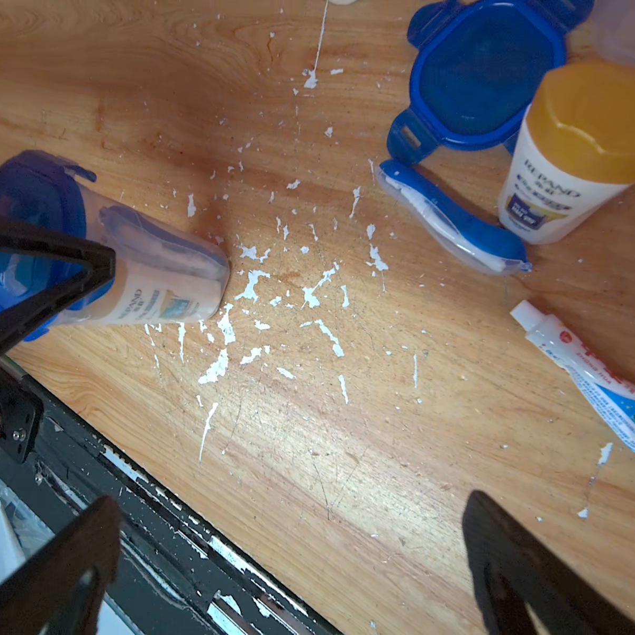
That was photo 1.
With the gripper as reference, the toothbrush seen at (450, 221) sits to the right.
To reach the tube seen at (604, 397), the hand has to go right.
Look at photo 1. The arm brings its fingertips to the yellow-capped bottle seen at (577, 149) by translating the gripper 0.089m to the right, 0.080m up and 0.060m forward.
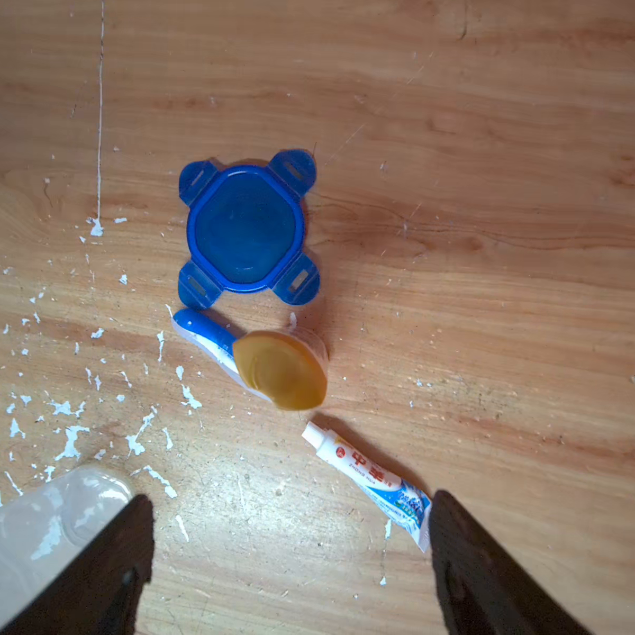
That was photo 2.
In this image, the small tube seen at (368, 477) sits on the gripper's right.
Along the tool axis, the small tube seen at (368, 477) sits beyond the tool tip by 0.097m.
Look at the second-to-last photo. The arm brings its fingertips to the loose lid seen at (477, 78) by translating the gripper 0.115m to the right, 0.109m up and 0.200m forward.
